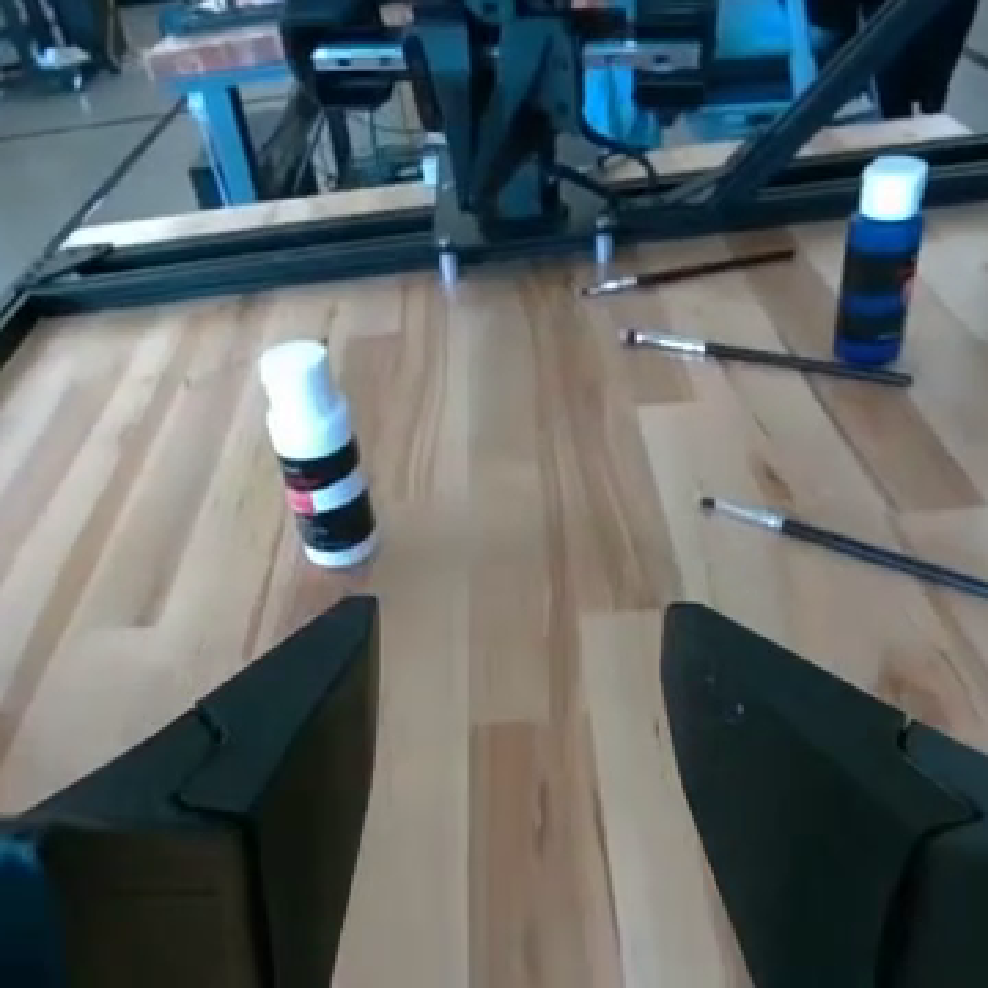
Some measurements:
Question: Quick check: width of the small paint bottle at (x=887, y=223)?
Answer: 3.2 cm.

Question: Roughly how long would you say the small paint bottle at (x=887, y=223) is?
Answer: 10.1 cm.

